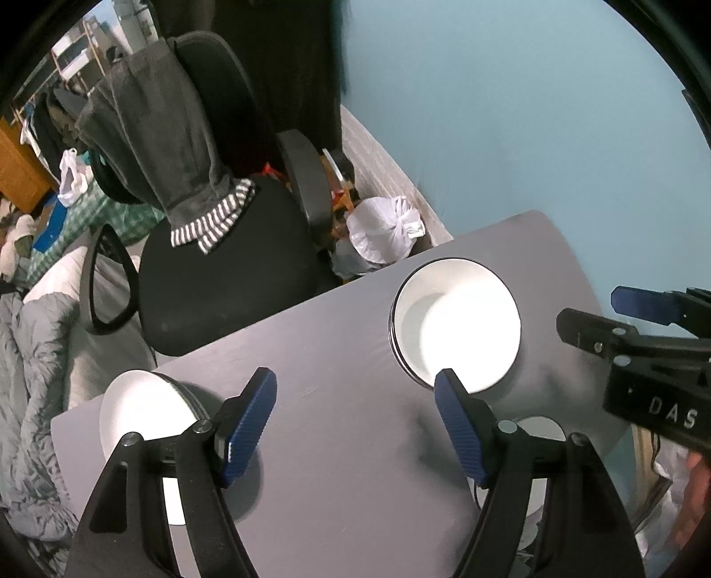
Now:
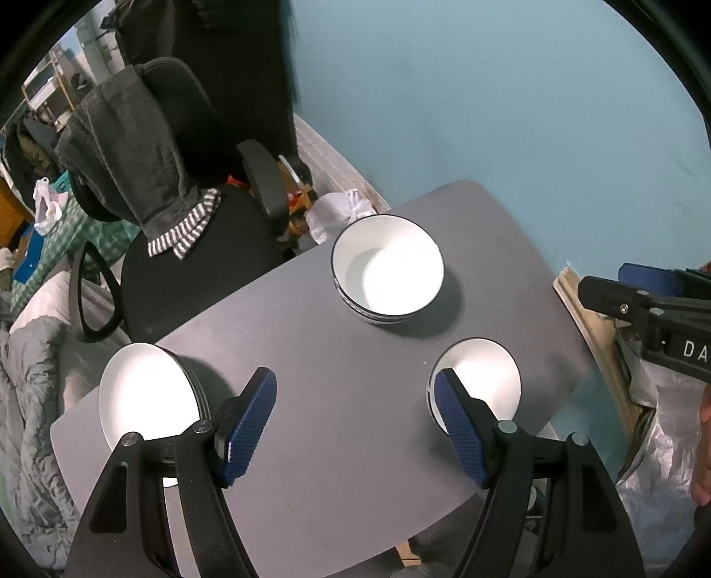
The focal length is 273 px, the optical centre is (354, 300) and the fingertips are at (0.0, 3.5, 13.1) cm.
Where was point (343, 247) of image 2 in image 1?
[406, 291]
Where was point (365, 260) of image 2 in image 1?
[427, 306]
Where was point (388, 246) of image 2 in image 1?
[453, 290]
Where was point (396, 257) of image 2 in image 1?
[461, 304]
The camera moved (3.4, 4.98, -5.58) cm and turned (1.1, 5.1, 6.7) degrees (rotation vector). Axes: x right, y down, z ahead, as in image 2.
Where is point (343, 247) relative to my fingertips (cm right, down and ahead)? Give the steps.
In image 1: (406, 291)
Lens distortion: small
With the camera's turn undone = (406, 291) rotated by (-1.1, -5.1, -6.7) degrees = (380, 292)
Parallax in y = 292 − 247 = 45 px
Pixels from centre = 292 − 300 = -8 px
Depth = (focal length × move down − pixels from centre × move ahead) ÷ parallax = (273 × 4.98 − (-8) × (-5.58)) ÷ 45 = (1359.54 − 44.64) ÷ 45 = 1314.9 ÷ 45 = 29.2 cm
Right of the camera = (x − centre x) × depth ÷ focal length = (343 − 354) × 29.2 ÷ 273 = -1.2 cm
Down from the camera = (y − centre y) × depth ÷ focal length = (247 − 300) × 29.2 ÷ 273 = -5.7 cm
From the fingertips = (right, down, depth) − fingertips = (-1.2, -5.7, 29.2) − (0.0, 3.5, 13.1) = (-1.2, -9.2, 16.1) cm
Would closing now pinch that exact spot? no
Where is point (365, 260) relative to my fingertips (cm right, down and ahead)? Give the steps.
In image 1: (427, 306)
Lens distortion: small
With the camera's turn undone = (427, 306) rotated by (-1.1, -5.1, -6.7) degrees = (402, 304)
Parallax in y = 304 − 260 = 44 px
Pixels from centre = 304 − 300 = 4 px
Depth = (focal length × move down − pixels from centre × move ahead) ÷ parallax = (273 × 4.98 − 4 × (-5.58)) ÷ 44 = (1359.54 − (-22.32)) ÷ 44 = 1381.86 ÷ 44 = 31.4 cm
Right of the camera = (x − centre x) × depth ÷ focal length = (365 − 354) × 31.4 ÷ 273 = 1.3 cm
Down from the camera = (y − centre y) × depth ÷ focal length = (260 − 300) × 31.4 ÷ 273 = -4.6 cm
From the fingertips = (right, down, depth) − fingertips = (1.3, -4.6, 31.4) − (0.0, 3.5, 13.1) = (1.3, -8.1, 18.3) cm
Would closing now pinch that exact spot? no
